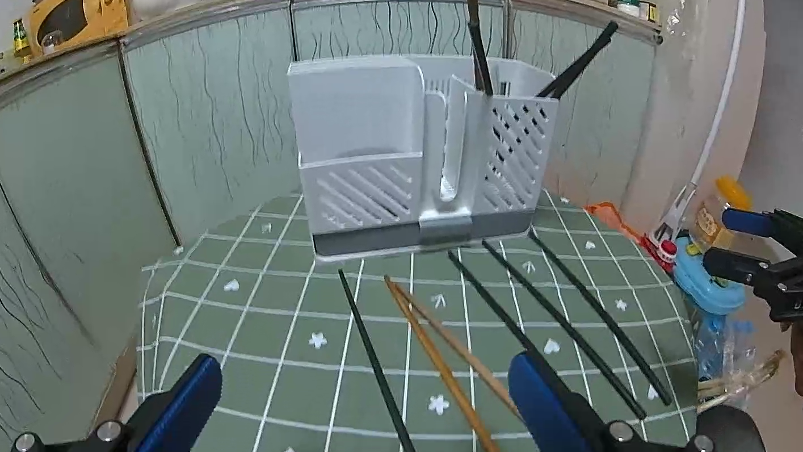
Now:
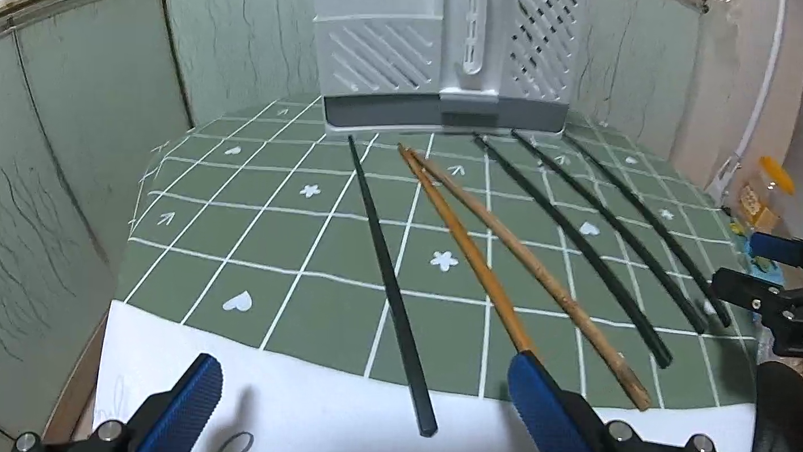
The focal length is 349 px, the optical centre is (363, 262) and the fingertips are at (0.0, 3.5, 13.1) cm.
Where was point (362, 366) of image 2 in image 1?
out of view
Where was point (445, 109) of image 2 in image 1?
[424, 235]
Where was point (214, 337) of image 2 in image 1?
out of view
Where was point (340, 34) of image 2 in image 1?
[326, 179]
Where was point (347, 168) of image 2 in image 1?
[344, 310]
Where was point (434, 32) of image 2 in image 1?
[414, 169]
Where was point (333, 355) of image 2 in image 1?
out of view
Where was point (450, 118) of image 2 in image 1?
[428, 240]
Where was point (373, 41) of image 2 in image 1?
[358, 182]
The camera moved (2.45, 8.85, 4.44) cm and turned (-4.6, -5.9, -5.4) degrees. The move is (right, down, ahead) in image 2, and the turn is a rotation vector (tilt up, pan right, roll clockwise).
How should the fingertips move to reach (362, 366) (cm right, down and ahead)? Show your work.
Match in image 1: out of view, so can't triangulate
Depth by eye ≈ 14.4 cm
Right of the camera = (x - centre x) * depth / focal length = (362 - 363) * 14.4 / 349 = 0.0 cm
Down from the camera = (y - centre y) * depth / focal length = (366 - 262) * 14.4 / 349 = 4.3 cm
From the fingertips = (right, down, depth) - fingertips = (0.0, 4.3, 14.4) - (0.0, 3.5, 13.1) = (0.0, 0.8, 1.3) cm
Between the fingers? maybe
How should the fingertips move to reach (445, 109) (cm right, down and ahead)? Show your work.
Match in image 1: (424, 235)
Lens distortion: too large to triangulate
Depth by eye ≈ 28.2 cm
Right of the camera ≈ 7.3 cm
Down from the camera ≈ -13.6 cm
From the fingertips = (right, down, depth) - fingertips = (7.3, -13.6, 28.2) - (0.0, 3.5, 13.1) = (7.3, -17.1, 15.1) cm
Between the fingers? no
